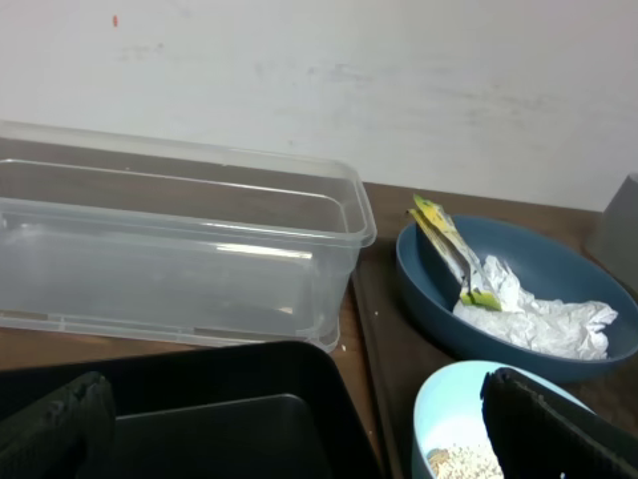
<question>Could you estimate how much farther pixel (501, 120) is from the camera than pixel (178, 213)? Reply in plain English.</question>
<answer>The depth gap between pixel (178, 213) and the farther pixel (501, 120) is 18.1 cm.</answer>
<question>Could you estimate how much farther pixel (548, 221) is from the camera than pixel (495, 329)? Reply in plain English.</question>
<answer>The depth gap between pixel (495, 329) and the farther pixel (548, 221) is 27.5 cm.</answer>
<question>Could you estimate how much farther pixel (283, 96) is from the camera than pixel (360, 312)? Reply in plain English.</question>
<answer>The depth gap between pixel (360, 312) and the farther pixel (283, 96) is 18.3 cm.</answer>
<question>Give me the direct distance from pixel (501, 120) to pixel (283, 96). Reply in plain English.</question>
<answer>The distance from pixel (501, 120) to pixel (283, 96) is 29.3 cm.</answer>
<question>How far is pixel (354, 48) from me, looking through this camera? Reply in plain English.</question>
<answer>Along the camera's viewing axis, pixel (354, 48) is 52.9 cm out.</answer>
